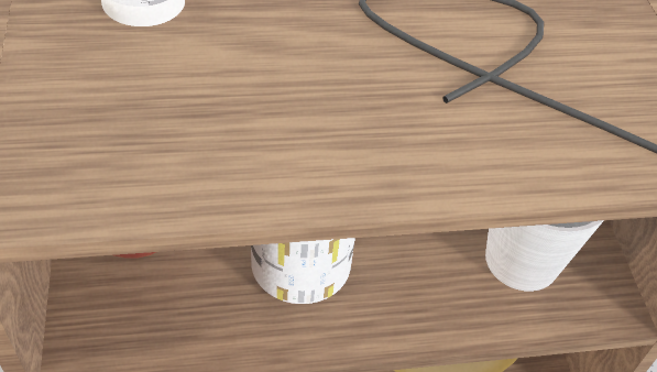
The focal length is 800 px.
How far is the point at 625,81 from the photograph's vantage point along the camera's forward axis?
19.47 inches

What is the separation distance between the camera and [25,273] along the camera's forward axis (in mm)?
494

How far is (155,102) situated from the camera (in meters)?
0.456

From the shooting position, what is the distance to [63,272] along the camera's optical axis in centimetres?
56.3

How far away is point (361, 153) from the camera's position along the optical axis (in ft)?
1.448

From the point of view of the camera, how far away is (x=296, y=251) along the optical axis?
0.504 metres

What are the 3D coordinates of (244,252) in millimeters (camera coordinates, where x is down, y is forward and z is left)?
(48, 583, 61)

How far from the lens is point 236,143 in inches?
17.32

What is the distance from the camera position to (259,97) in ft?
1.524

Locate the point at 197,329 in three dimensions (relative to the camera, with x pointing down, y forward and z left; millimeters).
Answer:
(96, 540, 88)

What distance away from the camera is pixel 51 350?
524mm
